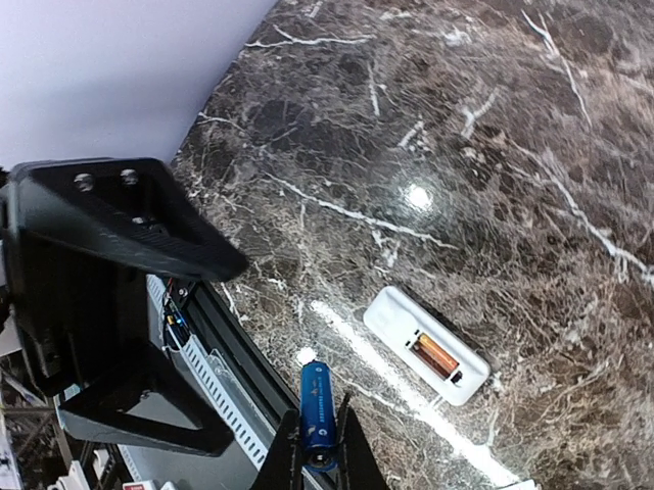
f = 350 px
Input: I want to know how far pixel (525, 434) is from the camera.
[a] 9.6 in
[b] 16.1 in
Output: a
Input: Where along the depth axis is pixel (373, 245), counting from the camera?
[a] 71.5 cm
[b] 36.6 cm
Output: b
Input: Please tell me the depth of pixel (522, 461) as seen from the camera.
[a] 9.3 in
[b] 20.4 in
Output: a
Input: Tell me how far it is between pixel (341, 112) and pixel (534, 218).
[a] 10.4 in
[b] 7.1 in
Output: a
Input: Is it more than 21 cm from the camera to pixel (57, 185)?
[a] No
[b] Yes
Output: a
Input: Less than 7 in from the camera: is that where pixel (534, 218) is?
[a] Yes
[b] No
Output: b
